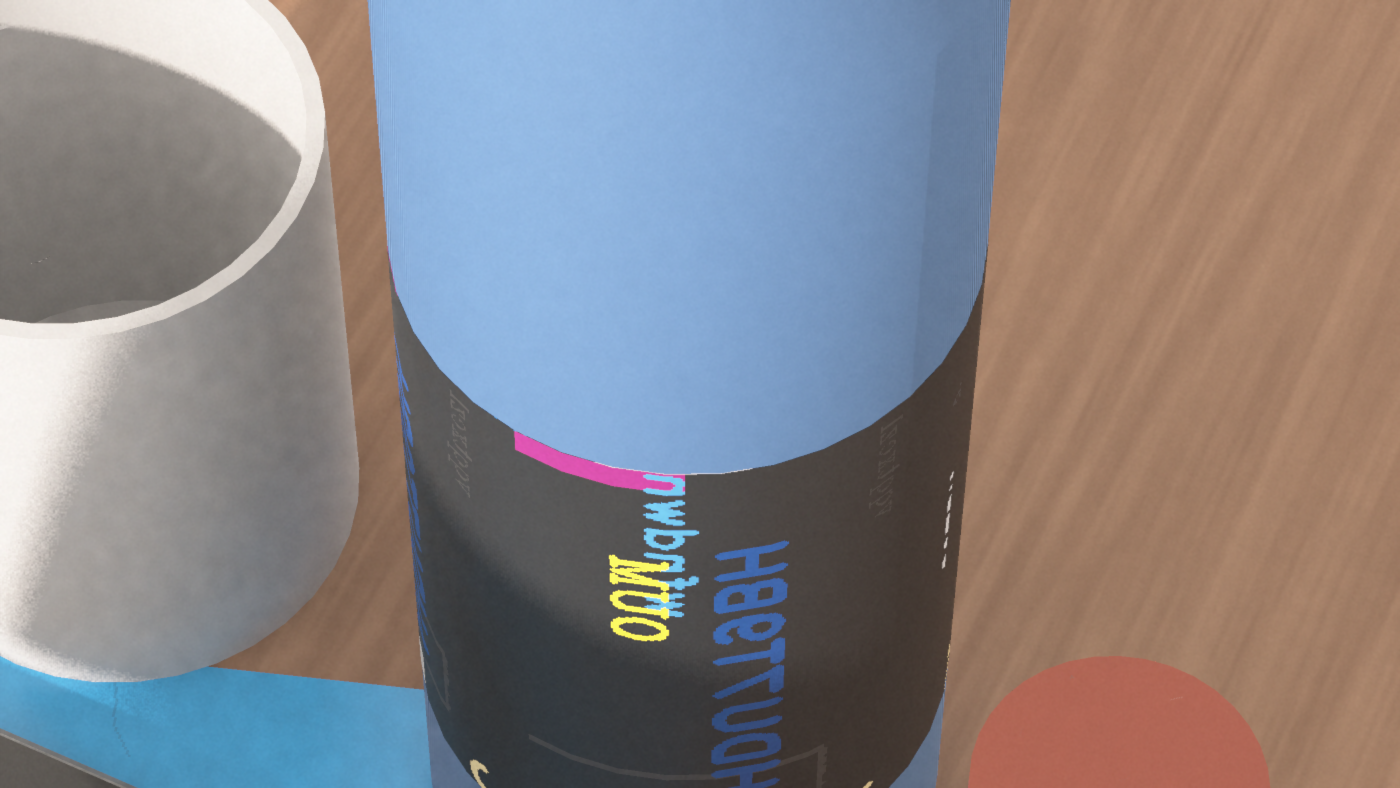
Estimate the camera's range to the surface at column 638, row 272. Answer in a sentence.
The estimated depth of the surface at column 638, row 272 from the camera is 62.4 cm.
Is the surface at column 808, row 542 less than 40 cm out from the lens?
Nope.
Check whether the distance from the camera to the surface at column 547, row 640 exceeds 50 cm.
Yep.
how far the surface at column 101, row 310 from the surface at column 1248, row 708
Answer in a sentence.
Between the surface at column 101, row 310 and the surface at column 1248, row 708, the distance is 22.2 cm.
